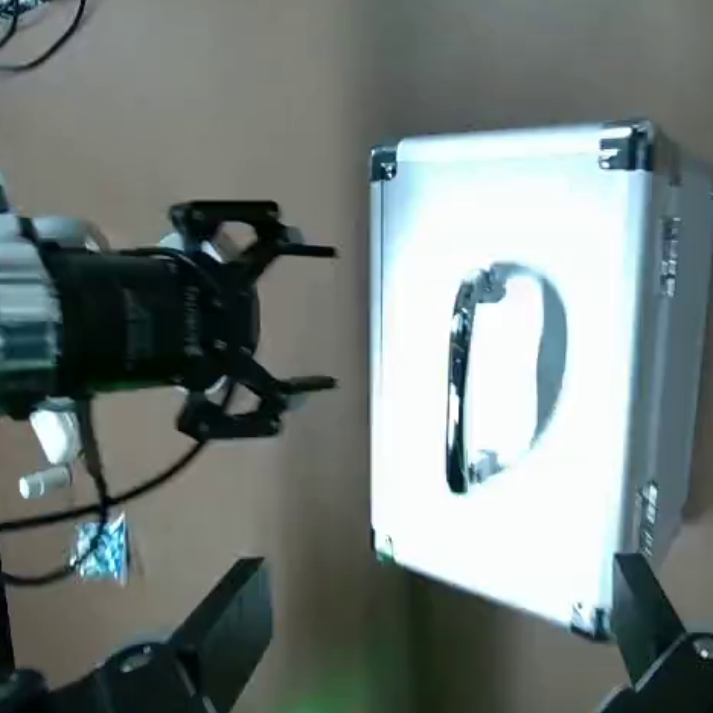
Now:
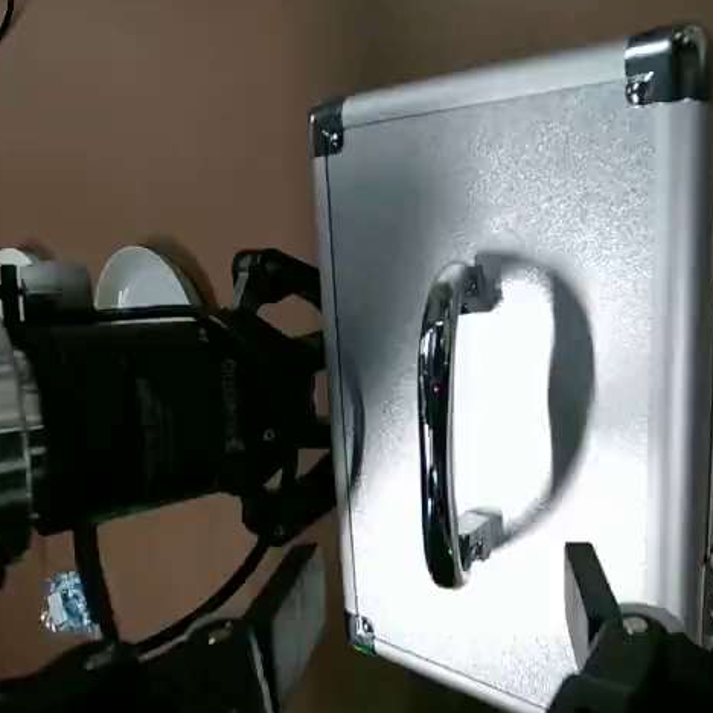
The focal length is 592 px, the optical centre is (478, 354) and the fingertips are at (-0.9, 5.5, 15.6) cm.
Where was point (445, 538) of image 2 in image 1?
[459, 461]
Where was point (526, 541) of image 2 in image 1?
[514, 472]
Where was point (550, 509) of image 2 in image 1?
[533, 451]
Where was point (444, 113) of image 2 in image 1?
[472, 161]
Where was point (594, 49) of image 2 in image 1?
[580, 127]
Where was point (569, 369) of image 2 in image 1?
[551, 349]
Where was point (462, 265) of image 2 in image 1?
[481, 271]
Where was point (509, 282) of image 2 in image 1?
[512, 284]
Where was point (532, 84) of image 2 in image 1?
[536, 148]
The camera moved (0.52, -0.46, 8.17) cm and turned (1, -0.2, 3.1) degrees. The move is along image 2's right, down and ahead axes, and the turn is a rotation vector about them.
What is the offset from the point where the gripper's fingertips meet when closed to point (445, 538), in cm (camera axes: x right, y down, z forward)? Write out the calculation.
Match in image 1: (459, 461)
Lens distortion: small
With the camera's turn undone = (459, 461) rotated by (-1, 0.2, -3.1) degrees = (467, 473)
Disparity in y = 473 - 538 = -65 px
Pixels from centre = 473 - 354 = 119 px
Depth = (focal length * move down - pixels from centre * move ahead) / disparity = (592 * (-0.46) - 119 * 8.17) / (-65) = (-272.32 - 972.23) / (-65) = -1244.55 / (-65) = 19.1 cm
Right of the camera = (x - centre x) * depth / focal length = (445 - 478) * 19.1 / 592 = -1.1 cm
Down from the camera = (y - centre y) * depth / focal length = (538 - 354) * 19.1 / 592 = 5.9 cm
Offset = (right, down, depth) - fingertips = (-1.1, 5.9, 19.1) - (-0.9, 5.5, 15.6) = (-0.2, 0.4, 3.5) cm
Between the fingers? no
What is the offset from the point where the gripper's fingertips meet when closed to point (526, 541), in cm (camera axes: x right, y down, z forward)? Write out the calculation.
Match in image 1: (514, 472)
Lens distortion: small
With the camera's turn undone = (514, 472) rotated by (-1, 0.2, -3.1) degrees = (523, 481)
Disparity in y = 481 - 541 = -60 px
Pixels from centre = 481 - 354 = 127 px
Depth = (focal length * move down - pixels from centre * move ahead) / disparity = (592 * (-0.46) - 127 * 8.17) / (-60) = (-272.32 - 1037.59) / (-60) = -1309.91 / (-60) = 21.8 cm
Right of the camera = (x - centre x) * depth / focal length = (526 - 478) * 21.8 / 592 = 1.8 cm
Down from the camera = (y - centre y) * depth / focal length = (541 - 354) * 21.8 / 592 = 6.9 cm
Offset = (right, down, depth) - fingertips = (1.8, 6.9, 21.8) - (-0.9, 5.5, 15.6) = (2.7, 1.4, 6.2) cm
Between the fingers? no
